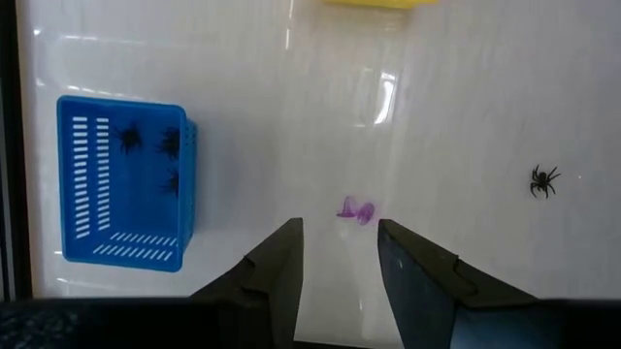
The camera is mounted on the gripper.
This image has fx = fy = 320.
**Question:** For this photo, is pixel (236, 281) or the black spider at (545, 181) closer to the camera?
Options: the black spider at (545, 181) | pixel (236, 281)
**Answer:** pixel (236, 281)

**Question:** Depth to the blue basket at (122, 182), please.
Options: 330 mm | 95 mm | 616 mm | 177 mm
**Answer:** 330 mm

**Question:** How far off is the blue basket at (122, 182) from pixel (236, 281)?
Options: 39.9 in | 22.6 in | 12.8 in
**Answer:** 12.8 in

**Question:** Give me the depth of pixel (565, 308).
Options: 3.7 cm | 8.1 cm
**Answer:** 3.7 cm

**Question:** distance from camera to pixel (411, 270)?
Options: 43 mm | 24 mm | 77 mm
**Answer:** 77 mm

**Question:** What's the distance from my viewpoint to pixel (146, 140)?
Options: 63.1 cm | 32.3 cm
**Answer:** 32.3 cm

